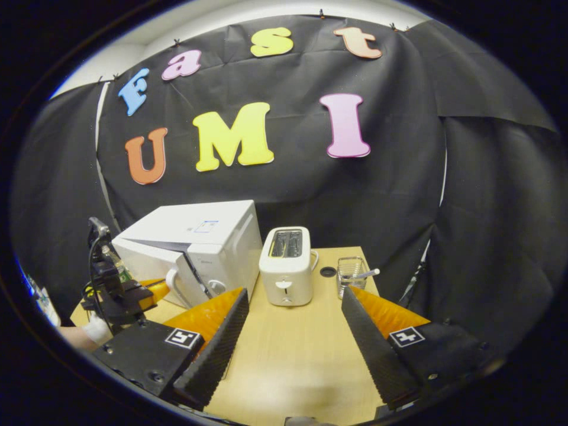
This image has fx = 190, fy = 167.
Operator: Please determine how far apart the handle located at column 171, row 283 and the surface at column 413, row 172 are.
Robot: That's roughly 92.8 cm.
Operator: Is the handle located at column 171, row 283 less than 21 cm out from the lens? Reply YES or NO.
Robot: NO
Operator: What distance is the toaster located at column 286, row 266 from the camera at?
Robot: About 41.4 cm.
